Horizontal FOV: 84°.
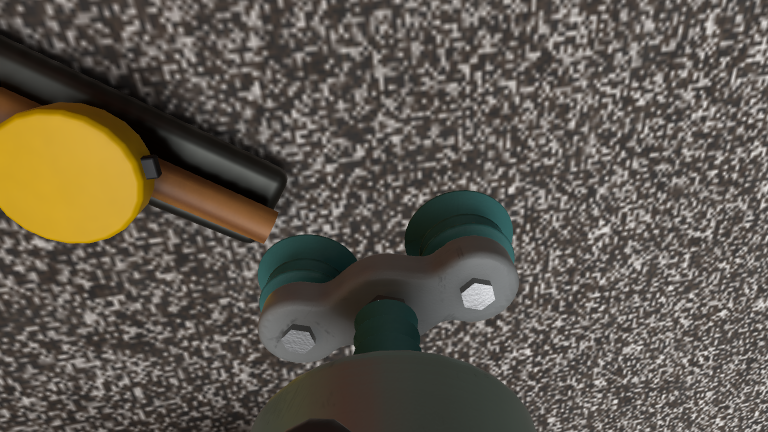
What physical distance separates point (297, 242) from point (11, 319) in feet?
1.491

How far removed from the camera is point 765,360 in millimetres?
654

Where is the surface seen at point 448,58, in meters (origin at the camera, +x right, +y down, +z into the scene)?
(0.059, -0.145, 0.395)

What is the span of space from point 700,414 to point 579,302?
1.164 ft

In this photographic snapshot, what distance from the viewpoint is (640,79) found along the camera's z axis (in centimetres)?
43.7

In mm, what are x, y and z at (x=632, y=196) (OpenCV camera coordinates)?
(285, -22, 492)

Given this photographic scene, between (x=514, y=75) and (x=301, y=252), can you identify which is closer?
(x=301, y=252)

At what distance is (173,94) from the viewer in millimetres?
366

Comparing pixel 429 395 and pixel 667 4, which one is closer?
pixel 429 395

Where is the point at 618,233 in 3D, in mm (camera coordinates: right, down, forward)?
(278, 21, 509)

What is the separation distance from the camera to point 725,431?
0.709m

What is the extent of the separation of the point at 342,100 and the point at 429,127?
0.289ft

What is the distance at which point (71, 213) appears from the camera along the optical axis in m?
0.294

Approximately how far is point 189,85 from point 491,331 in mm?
428

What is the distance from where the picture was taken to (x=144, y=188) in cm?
30.3

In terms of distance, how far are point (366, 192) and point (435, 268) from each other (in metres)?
0.328

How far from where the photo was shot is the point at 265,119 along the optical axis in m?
0.387

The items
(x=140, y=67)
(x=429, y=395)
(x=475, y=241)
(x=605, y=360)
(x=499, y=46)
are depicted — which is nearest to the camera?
(x=429, y=395)

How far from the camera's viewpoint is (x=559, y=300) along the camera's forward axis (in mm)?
533

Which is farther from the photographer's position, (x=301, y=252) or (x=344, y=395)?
(x=301, y=252)

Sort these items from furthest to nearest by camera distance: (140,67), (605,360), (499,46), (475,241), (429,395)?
(605,360)
(499,46)
(140,67)
(475,241)
(429,395)

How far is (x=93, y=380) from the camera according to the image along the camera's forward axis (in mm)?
460

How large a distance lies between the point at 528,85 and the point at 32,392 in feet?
1.975
